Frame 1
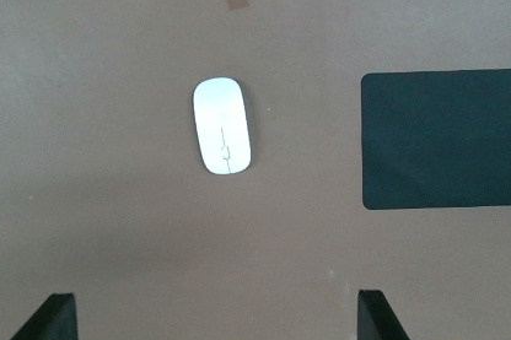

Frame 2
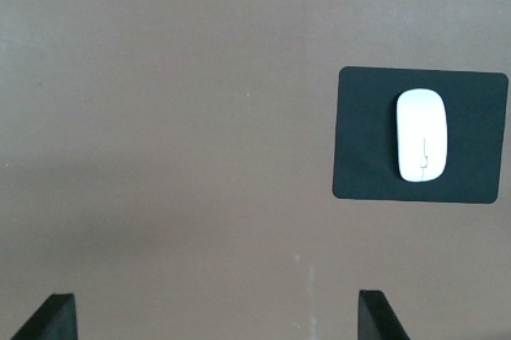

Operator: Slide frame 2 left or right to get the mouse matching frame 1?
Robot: Left.
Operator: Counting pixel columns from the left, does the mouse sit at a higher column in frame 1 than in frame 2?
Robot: No.
